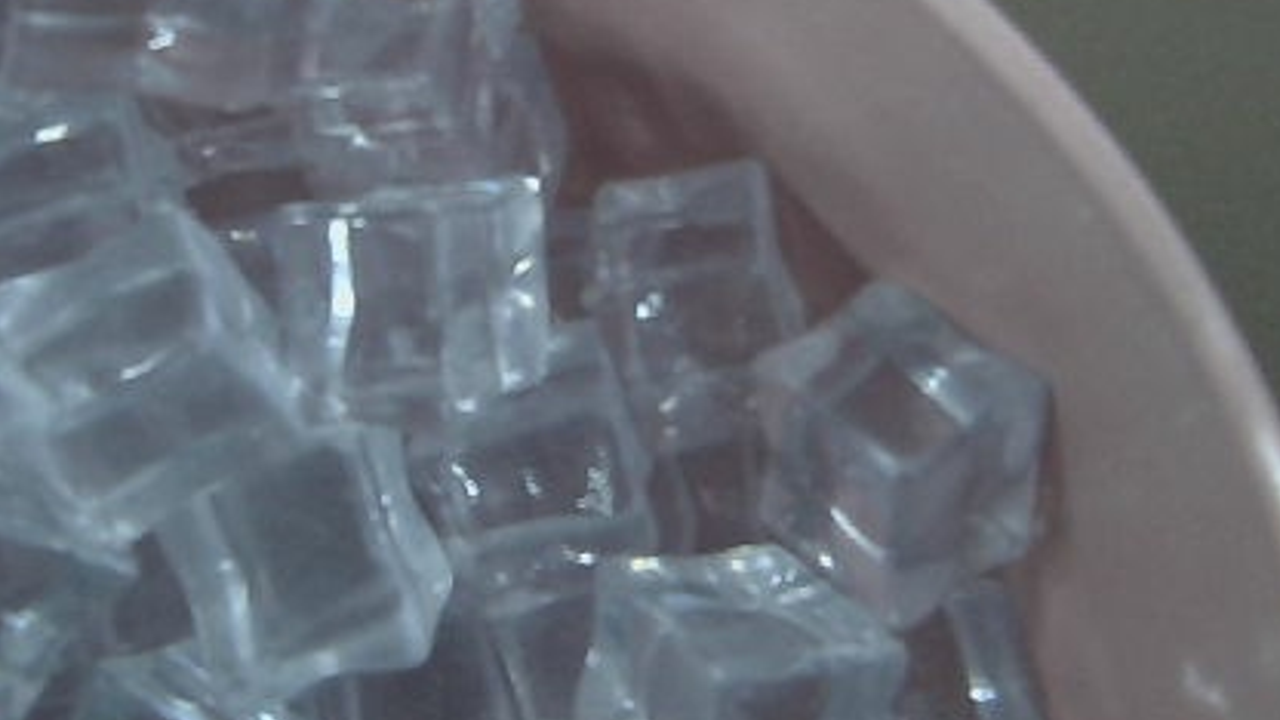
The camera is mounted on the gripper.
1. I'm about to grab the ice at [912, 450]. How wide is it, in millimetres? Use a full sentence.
Width-wise, the ice at [912, 450] comes in at 32 mm.
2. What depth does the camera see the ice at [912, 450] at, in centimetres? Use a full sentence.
Relative to the camera, the ice at [912, 450] sits at a depth of 14.6 cm.
